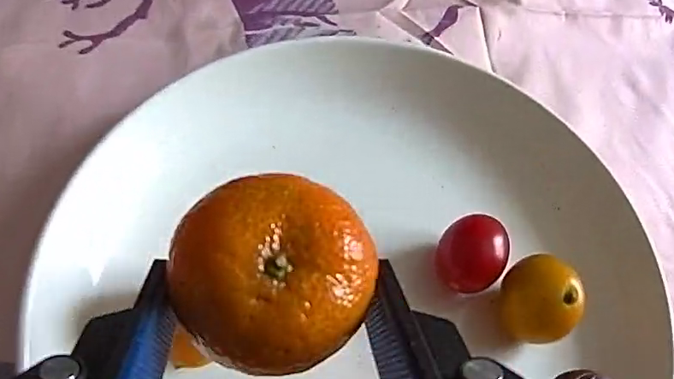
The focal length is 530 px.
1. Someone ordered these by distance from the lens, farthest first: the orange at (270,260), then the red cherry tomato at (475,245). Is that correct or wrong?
wrong
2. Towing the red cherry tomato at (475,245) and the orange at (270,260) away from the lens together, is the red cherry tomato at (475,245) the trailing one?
no
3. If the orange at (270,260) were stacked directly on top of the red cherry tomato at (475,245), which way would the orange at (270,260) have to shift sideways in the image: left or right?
right
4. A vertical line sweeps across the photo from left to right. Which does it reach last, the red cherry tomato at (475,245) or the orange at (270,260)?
the red cherry tomato
